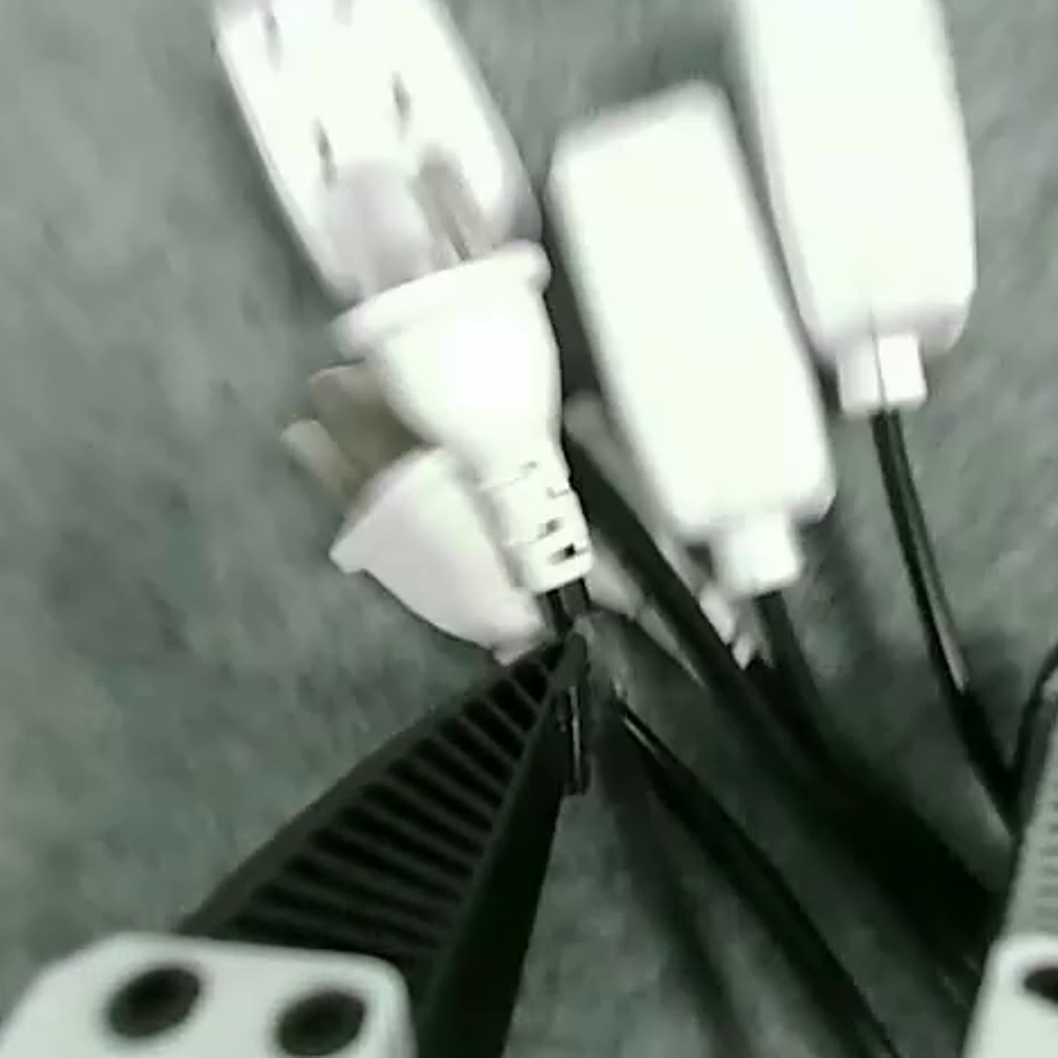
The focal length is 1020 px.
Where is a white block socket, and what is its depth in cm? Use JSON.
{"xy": [354, 107], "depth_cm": 13.3}
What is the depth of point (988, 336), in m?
0.129
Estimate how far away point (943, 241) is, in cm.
10.9
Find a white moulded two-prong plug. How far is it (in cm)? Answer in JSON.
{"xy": [467, 379], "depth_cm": 12.0}
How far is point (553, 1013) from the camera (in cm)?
13.4
